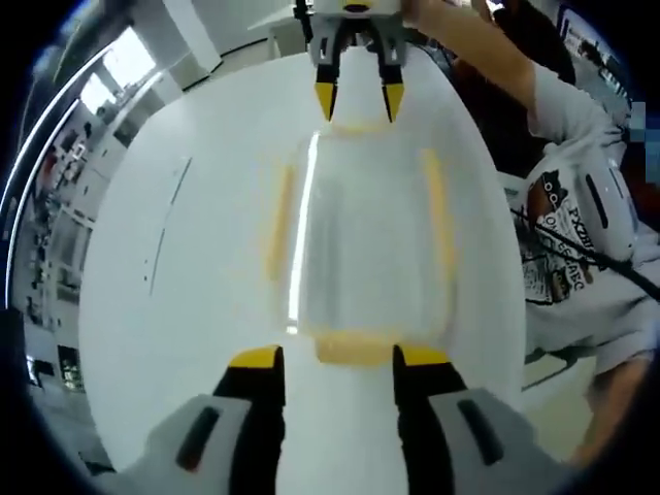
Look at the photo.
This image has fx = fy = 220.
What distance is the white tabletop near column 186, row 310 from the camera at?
259 millimeters
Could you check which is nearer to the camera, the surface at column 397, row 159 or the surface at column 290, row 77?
the surface at column 397, row 159
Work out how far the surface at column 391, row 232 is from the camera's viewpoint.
250 millimeters
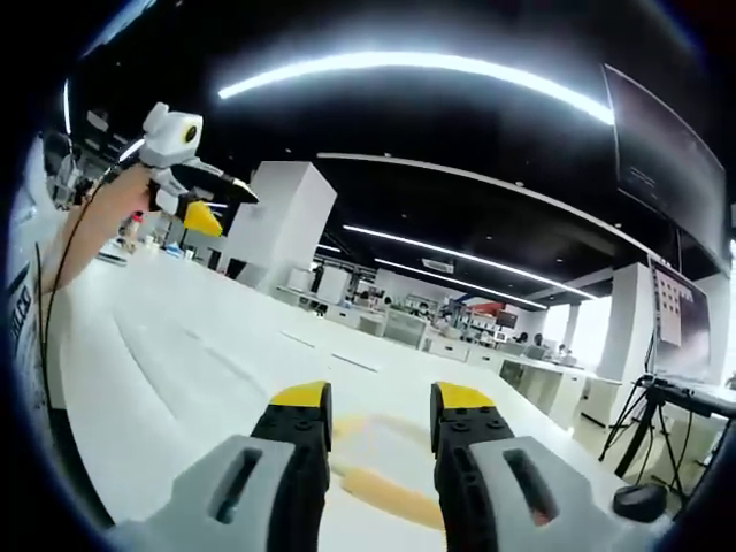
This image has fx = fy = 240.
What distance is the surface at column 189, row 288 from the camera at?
630 millimeters
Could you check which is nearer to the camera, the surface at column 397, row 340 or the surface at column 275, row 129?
the surface at column 397, row 340
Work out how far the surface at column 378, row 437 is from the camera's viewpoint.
246 millimeters
